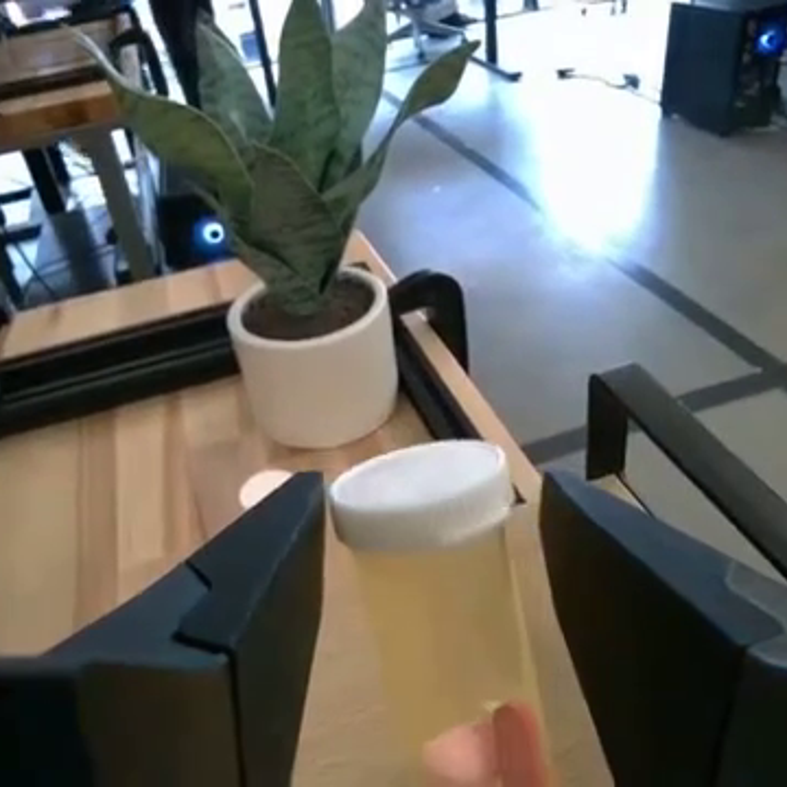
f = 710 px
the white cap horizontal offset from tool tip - Left by 0.4 cm.
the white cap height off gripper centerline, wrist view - Up by 0.5 cm.
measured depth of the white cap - 10.3 cm.
